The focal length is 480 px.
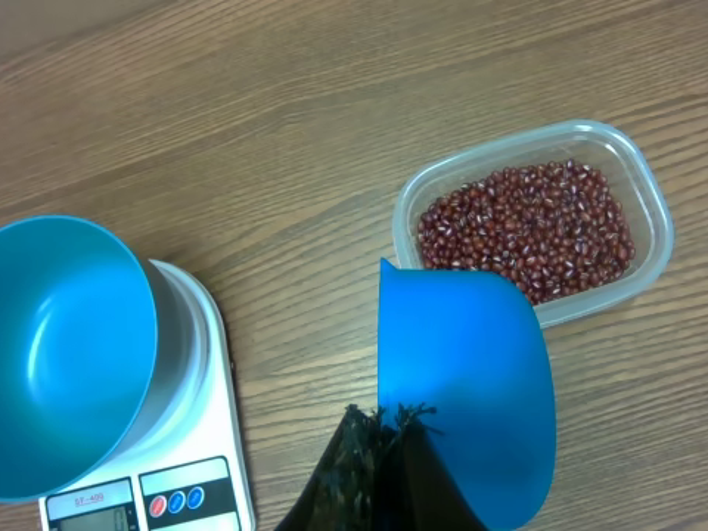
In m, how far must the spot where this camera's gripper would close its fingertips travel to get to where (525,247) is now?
0.23

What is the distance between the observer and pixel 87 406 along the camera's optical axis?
361 mm

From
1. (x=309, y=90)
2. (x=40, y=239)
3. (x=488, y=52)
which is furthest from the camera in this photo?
(x=309, y=90)

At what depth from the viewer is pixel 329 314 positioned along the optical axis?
37.1cm

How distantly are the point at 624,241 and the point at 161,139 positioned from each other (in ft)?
1.27

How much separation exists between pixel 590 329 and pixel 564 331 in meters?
0.02

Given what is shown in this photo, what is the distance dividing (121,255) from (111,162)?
5.57 inches

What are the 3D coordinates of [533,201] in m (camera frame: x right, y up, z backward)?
(0.118, 0.042, -0.306)

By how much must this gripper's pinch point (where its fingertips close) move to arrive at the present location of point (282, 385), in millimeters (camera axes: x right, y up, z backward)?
(-61, -56, -272)

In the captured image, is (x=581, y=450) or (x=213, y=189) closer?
(x=581, y=450)

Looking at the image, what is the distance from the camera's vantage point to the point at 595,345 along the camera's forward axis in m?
0.32

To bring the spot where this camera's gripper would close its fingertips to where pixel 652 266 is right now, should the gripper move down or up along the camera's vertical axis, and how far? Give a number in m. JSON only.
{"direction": "up", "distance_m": 0.034}

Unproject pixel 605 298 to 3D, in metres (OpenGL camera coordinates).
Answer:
(0.147, -0.019, -0.267)

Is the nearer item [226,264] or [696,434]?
[696,434]

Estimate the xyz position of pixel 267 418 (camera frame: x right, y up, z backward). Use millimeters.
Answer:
(-64, -114, -364)

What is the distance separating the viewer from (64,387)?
0.37 metres

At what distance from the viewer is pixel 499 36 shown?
1.289ft

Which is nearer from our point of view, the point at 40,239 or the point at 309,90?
the point at 40,239

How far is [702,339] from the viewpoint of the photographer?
308 millimetres

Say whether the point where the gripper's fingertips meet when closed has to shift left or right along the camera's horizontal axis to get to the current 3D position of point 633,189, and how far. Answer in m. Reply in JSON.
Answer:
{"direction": "right", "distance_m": 0.165}

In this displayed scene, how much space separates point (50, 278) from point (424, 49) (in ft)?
1.13

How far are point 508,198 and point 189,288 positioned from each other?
0.24 m

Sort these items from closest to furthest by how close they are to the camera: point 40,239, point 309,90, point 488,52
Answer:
point 40,239 → point 488,52 → point 309,90

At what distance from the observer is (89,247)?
1.141ft

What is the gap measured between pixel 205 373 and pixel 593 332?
280 millimetres

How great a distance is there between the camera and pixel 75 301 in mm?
374

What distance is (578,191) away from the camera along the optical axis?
0.31 meters
